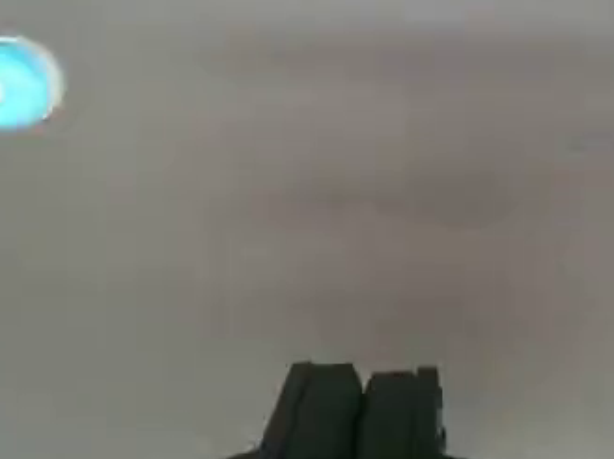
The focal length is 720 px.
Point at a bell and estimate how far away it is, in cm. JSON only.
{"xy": [4, 83], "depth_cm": 46.9}
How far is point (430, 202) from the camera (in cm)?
52.9
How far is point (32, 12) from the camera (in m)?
0.484
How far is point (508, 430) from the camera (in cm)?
59.5
